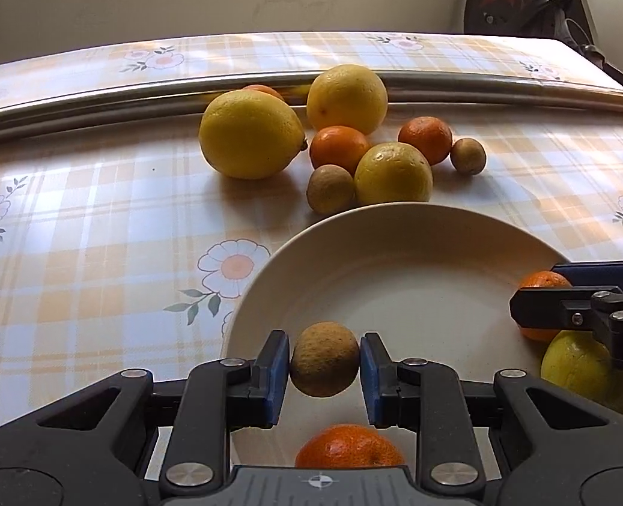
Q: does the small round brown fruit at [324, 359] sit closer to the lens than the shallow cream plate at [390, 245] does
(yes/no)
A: yes
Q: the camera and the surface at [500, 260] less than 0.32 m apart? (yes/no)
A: yes
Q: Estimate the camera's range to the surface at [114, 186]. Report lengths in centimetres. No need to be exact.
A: 27 cm
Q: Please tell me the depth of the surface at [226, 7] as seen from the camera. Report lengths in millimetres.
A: 1280 mm
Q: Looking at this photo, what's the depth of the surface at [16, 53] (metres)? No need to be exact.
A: 1.16 m
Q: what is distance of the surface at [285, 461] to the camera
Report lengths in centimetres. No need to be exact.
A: 16 cm
